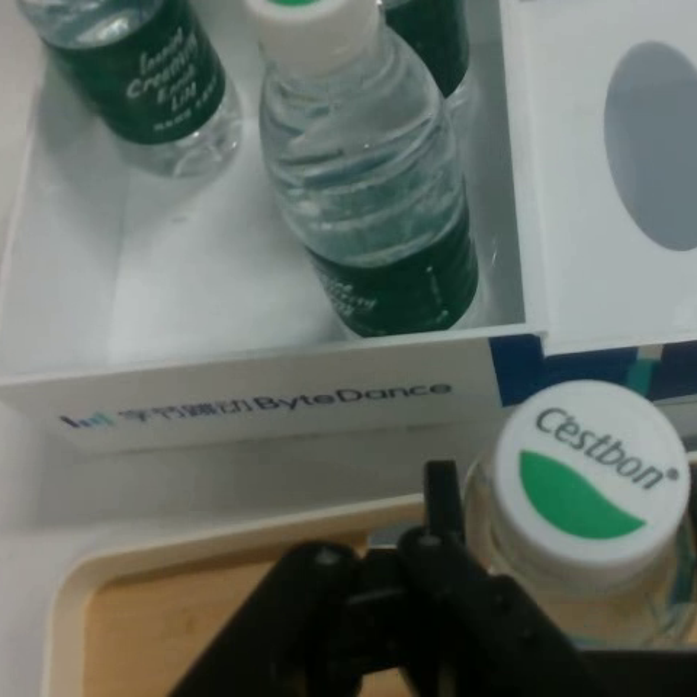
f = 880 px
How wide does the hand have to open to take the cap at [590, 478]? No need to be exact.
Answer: 3 cm
